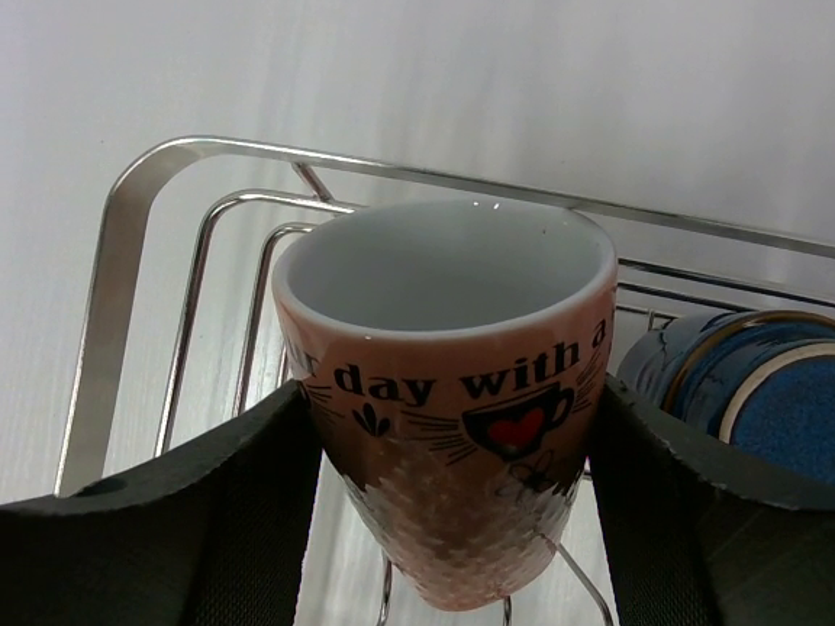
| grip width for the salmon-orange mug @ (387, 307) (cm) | 5.4 |
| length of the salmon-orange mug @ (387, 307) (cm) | 9.8 |
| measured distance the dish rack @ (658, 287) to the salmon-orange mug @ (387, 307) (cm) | 12.9 |
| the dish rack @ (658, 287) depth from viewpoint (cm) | 22.4 |
